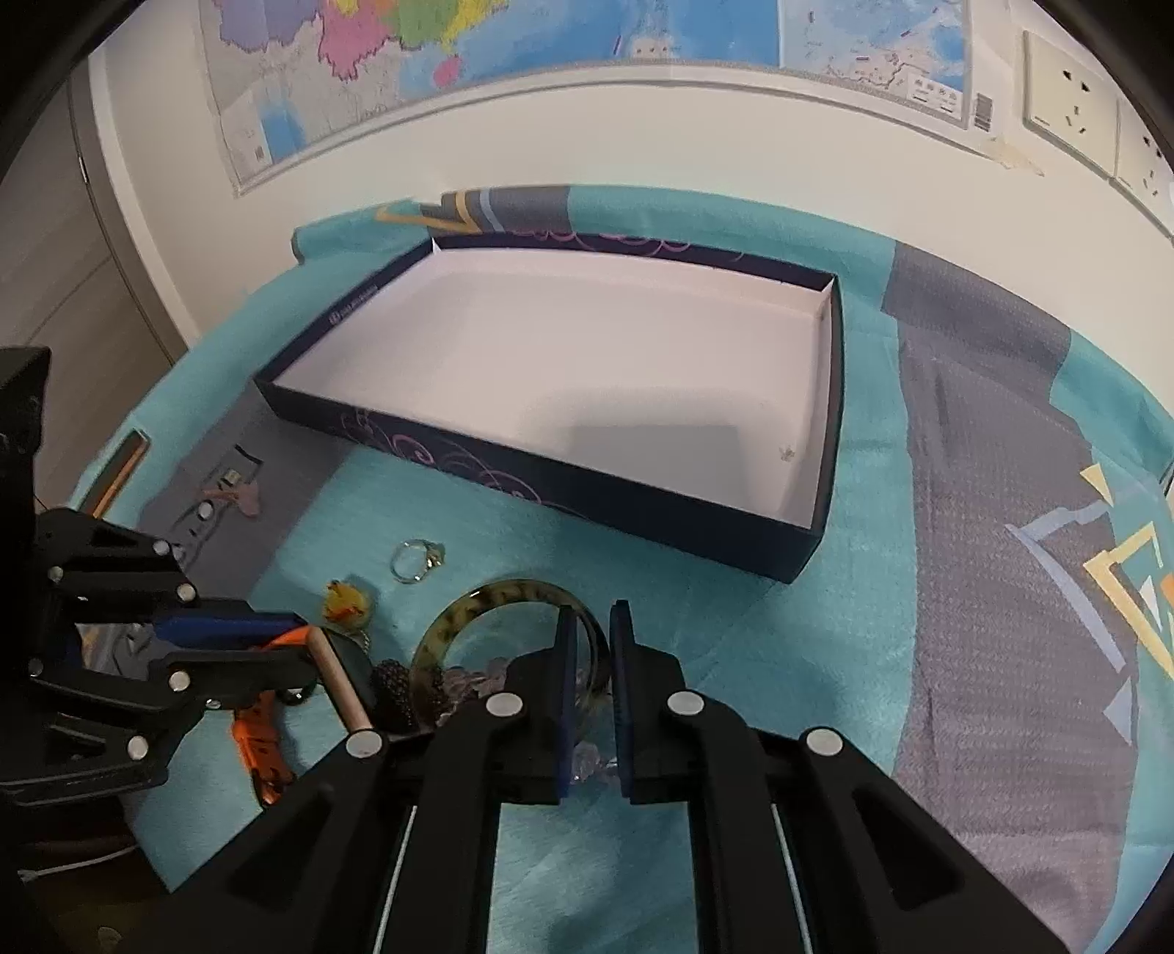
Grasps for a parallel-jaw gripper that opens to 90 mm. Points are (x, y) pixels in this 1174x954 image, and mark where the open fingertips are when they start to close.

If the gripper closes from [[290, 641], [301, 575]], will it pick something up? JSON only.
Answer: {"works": false, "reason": "misses"}

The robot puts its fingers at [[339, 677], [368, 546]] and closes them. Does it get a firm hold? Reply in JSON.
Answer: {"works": true}

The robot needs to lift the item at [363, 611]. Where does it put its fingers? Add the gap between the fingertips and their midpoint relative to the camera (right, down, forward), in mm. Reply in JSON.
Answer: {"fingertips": [[314, 605], [395, 611]], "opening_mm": 39, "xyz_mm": [-88, 37, 146]}

